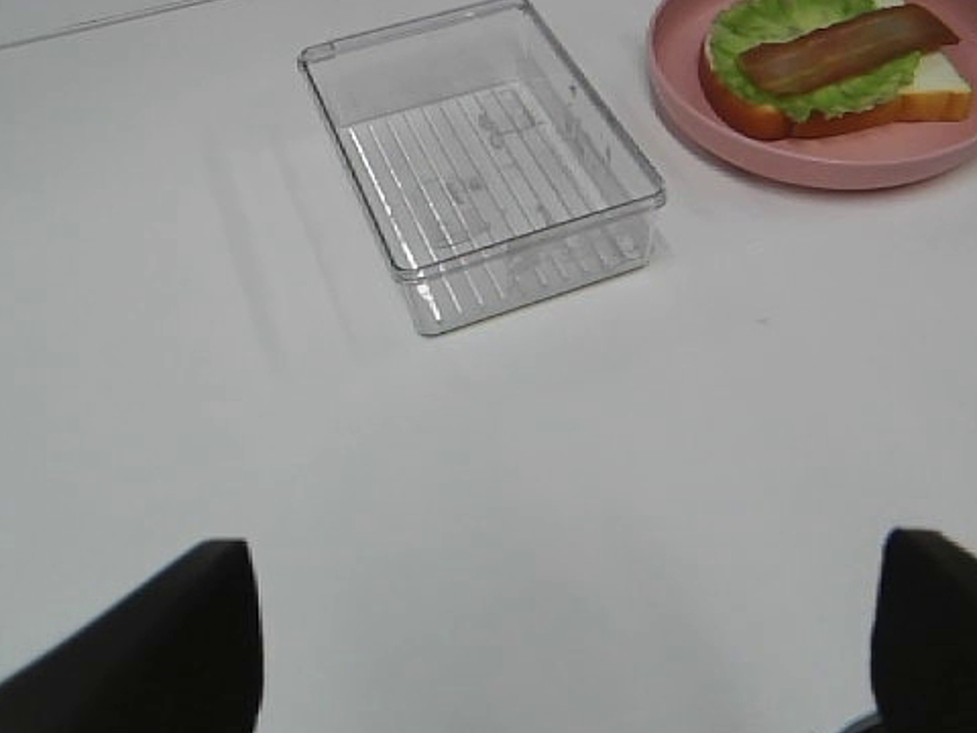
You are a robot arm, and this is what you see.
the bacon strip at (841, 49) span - 11.7 centimeters
